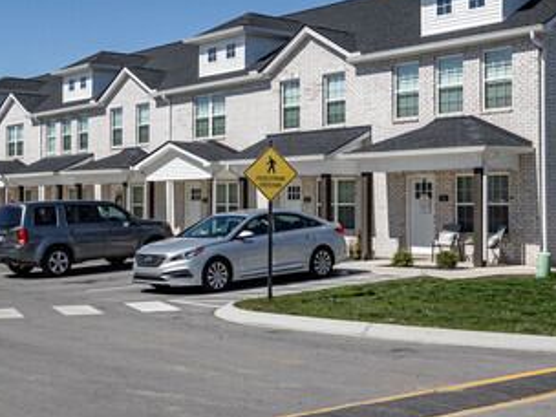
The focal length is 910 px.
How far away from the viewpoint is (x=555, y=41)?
73.8 ft

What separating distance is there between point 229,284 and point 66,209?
20.8 feet

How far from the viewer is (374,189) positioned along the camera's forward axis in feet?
85.2

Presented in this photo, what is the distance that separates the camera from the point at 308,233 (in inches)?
785

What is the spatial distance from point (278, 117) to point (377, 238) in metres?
6.30

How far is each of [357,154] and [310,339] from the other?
12353 mm

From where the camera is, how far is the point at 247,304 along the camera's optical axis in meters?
15.4

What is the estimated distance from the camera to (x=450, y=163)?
2243 centimetres

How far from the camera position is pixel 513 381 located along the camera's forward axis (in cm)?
939

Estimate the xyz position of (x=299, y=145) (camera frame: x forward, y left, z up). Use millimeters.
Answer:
(27335, -624, 1908)

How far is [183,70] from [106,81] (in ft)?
18.0

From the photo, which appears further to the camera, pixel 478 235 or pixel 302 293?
pixel 478 235

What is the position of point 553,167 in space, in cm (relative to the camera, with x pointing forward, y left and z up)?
(2246, -667, 102)

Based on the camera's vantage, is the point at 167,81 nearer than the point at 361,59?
No

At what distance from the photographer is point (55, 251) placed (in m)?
22.5

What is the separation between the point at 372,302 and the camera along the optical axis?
1539cm

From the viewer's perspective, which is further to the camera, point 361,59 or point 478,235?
point 361,59

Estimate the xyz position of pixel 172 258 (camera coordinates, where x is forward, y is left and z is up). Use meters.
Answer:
(17.86, 2.07, -0.98)

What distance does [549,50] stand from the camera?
22422 mm

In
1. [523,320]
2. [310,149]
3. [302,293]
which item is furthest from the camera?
[310,149]

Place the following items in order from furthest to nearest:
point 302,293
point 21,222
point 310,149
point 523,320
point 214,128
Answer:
1. point 214,128
2. point 310,149
3. point 21,222
4. point 302,293
5. point 523,320

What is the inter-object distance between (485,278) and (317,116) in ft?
34.7

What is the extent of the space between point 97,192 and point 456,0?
20.3 meters
